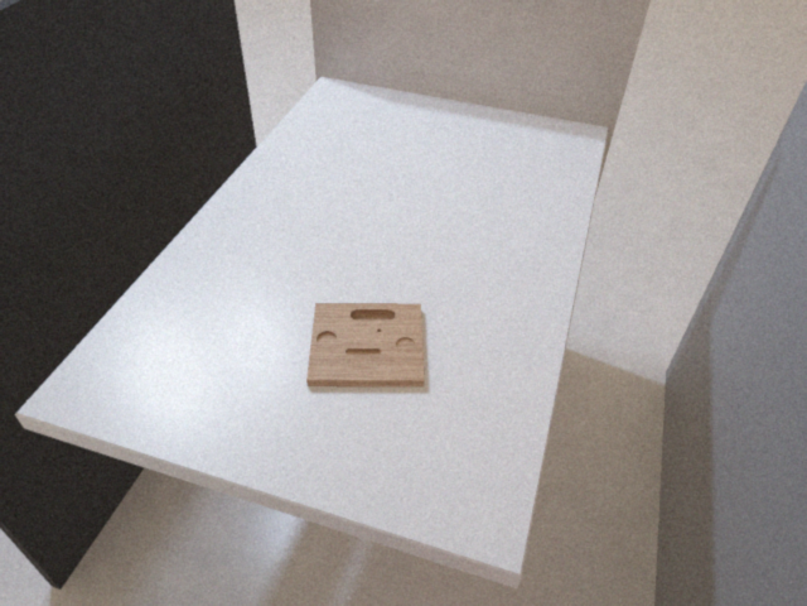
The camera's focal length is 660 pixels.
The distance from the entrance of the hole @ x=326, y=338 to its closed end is 0.004 m.
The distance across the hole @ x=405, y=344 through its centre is 0.023 m.
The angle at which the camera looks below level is 45 deg.
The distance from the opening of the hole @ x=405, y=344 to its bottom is 0.003 m.
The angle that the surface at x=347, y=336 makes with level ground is 0 deg.
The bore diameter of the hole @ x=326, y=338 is 0.024 m.
